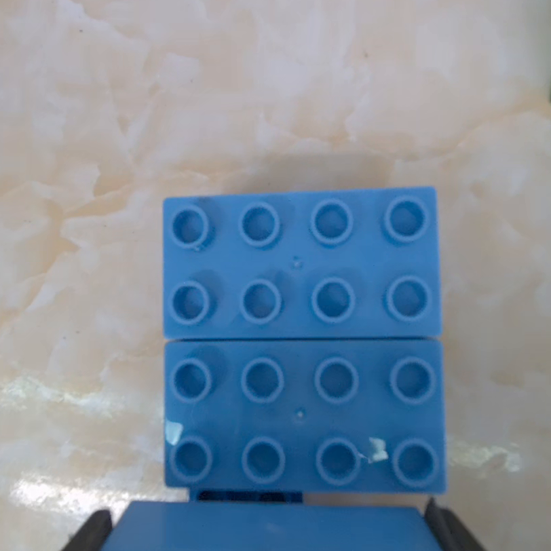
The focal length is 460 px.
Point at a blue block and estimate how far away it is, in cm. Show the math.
Position in the image: (301, 414)
Edges: (165, 416), (444, 416)
Size in the image = 444 - 165 = 279 px
Actual size: about 6.2 cm
Depth = focal length * actual size / size in the image = 460 * 6.2 / 279 = 10.2 cm
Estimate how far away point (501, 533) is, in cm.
13.4
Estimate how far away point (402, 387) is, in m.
0.10
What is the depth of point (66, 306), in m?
0.15
